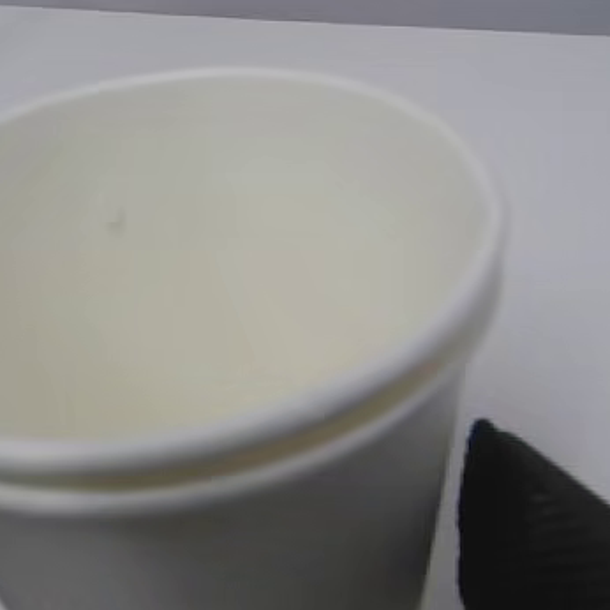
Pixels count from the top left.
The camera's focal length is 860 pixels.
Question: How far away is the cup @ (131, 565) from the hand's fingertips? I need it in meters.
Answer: The gap is 0.042 meters.

